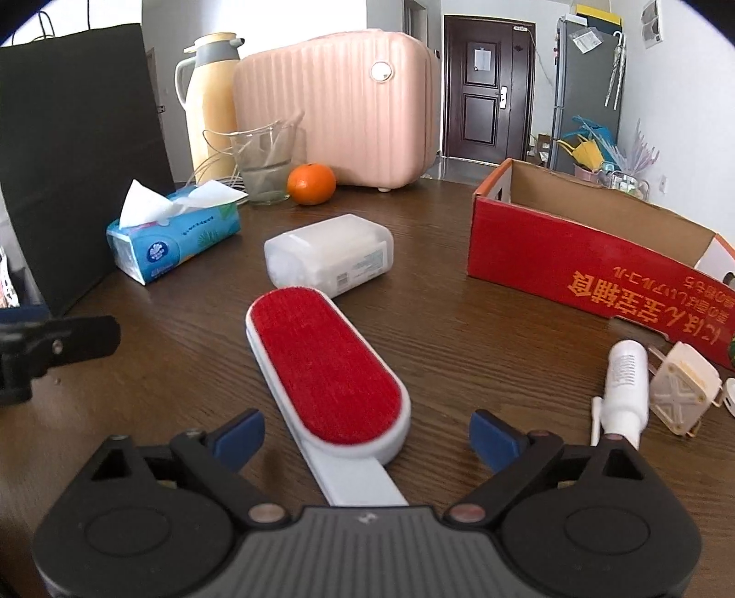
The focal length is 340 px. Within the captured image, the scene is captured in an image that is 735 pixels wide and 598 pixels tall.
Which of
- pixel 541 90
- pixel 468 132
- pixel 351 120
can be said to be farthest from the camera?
pixel 468 132

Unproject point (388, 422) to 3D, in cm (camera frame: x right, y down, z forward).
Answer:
(0.8, 3.7, 13.7)

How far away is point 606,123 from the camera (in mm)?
1847

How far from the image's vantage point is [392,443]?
135mm

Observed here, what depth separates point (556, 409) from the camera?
16.8cm

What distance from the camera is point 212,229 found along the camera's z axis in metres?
0.323

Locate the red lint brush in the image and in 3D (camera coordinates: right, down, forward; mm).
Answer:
[322, 364], at (-22, 15, 161)

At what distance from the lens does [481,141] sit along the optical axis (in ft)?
12.664

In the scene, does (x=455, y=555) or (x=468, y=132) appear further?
(x=468, y=132)

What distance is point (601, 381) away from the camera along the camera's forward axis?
181mm

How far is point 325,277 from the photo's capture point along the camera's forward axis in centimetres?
22.9

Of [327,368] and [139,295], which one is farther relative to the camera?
[139,295]

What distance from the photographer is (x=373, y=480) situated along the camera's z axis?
122 millimetres

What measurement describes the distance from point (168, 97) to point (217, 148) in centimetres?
377.5

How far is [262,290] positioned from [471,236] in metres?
0.172

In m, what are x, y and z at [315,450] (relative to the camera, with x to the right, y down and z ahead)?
(-0.021, 0.047, 0.130)

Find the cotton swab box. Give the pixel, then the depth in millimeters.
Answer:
(331, 260), 229 millimeters

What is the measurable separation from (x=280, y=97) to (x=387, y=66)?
16.4 centimetres

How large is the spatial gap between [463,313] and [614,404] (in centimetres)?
12.3

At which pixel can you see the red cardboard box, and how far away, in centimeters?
(574, 262), 21.7 centimeters
